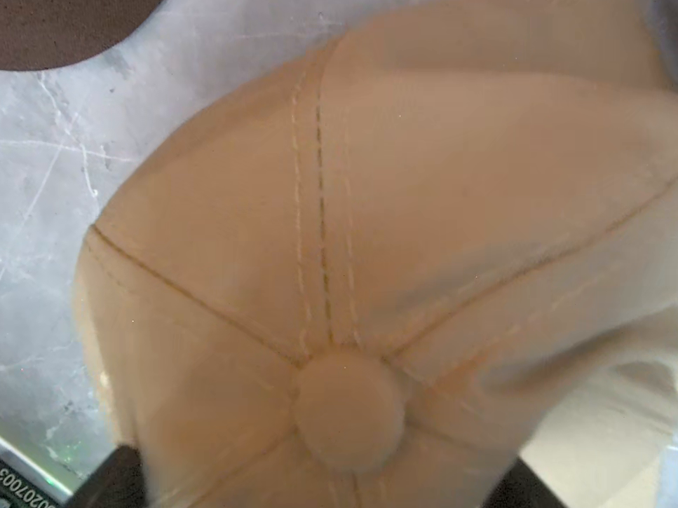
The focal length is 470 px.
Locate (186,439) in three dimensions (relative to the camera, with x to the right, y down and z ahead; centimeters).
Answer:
(-2.7, 3.0, 8.4)

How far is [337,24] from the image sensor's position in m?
0.153

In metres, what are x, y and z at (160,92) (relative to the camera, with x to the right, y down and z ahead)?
(-0.067, -0.056, 0.167)

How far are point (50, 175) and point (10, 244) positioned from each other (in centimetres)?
3.7

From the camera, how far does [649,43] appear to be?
14.4 centimetres

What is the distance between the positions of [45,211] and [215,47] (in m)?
0.098

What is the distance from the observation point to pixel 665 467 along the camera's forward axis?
0.635ft

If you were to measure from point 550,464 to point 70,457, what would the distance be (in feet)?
0.706

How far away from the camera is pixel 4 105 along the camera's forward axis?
17.5 cm

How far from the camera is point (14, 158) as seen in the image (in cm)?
18.1

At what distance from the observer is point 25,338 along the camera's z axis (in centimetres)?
20.9

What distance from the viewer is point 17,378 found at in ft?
0.709

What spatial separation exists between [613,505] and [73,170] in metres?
0.244

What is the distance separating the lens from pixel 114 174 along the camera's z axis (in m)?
0.179

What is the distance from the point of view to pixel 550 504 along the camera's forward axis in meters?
0.084

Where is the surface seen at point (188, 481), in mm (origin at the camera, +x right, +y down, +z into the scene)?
(-26, 36, 84)

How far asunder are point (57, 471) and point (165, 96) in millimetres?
180
